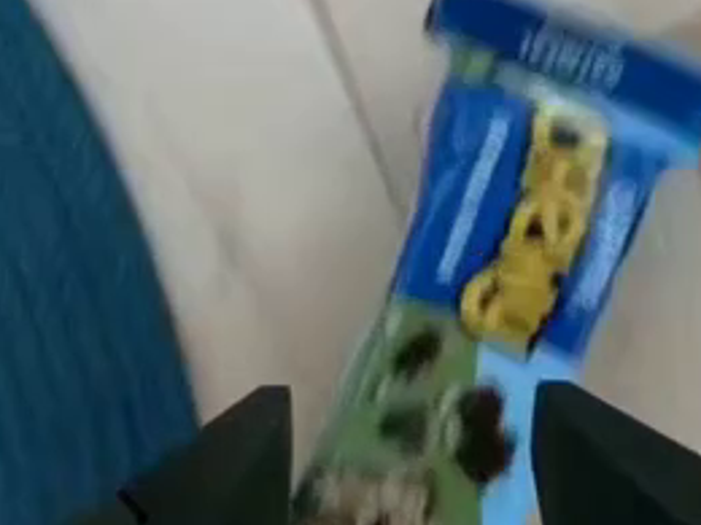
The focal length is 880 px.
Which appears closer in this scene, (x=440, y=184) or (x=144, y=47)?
(x=440, y=184)

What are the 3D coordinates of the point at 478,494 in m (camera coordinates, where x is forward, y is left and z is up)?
(0.116, -0.017, -0.031)

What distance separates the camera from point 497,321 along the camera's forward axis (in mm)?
116

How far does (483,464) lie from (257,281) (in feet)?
0.149

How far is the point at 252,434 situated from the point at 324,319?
0.049 m

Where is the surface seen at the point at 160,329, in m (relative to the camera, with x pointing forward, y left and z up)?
(0.137, 0.030, -0.011)

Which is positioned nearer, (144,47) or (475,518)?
(475,518)

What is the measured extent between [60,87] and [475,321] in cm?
7.6

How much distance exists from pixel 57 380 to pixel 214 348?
26 millimetres

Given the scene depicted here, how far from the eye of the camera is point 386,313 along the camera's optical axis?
117 mm

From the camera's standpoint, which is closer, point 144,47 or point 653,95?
point 653,95

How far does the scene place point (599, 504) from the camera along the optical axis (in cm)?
8.4

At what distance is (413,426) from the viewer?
0.115 m

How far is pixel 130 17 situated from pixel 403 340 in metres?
0.068

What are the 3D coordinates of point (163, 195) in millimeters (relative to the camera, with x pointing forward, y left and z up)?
(138, 30, 11)

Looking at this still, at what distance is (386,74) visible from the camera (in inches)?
5.35

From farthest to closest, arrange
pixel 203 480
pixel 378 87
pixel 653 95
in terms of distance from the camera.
pixel 378 87
pixel 653 95
pixel 203 480

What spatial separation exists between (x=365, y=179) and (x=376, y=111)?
0.42 inches

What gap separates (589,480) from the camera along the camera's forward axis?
8.6 centimetres

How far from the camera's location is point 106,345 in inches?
5.43

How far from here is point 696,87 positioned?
0.115 meters

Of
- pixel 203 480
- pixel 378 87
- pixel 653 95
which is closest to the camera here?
pixel 203 480

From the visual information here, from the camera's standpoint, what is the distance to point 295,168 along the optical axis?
13.7 centimetres
